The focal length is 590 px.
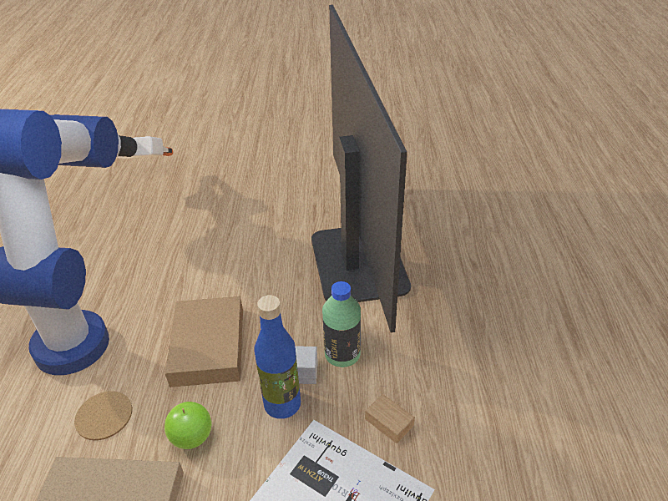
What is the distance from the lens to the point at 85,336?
1.027 metres

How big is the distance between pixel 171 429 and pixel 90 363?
24.6 cm

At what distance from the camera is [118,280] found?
1.187 metres

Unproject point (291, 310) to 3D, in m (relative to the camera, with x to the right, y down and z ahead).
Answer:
(-0.079, 0.112, 1.113)

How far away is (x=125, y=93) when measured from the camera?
1817 mm

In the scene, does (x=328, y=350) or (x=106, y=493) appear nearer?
(x=106, y=493)

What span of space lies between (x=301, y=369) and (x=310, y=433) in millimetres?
102

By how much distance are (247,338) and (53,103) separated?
1.157 m

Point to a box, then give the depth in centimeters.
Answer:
[205,342], 100.8 centimeters

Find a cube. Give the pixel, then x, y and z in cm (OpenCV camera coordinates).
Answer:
(306, 364), at (-4.4, 18.4, 96.0)

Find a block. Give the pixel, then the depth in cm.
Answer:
(389, 418), 90.3 cm

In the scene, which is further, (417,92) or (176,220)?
(417,92)

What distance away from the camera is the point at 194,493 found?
33.34 inches

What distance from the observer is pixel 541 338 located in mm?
1047

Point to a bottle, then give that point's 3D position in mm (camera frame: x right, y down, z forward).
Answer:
(341, 326), at (13, 121, 943)

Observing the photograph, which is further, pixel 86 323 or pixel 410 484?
pixel 86 323

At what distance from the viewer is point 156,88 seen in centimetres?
183.4

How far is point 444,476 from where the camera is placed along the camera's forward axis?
0.858 meters

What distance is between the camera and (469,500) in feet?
2.723

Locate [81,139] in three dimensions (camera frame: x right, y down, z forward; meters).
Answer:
(-0.443, -0.196, 1.043)

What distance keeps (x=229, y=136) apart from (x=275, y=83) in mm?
331
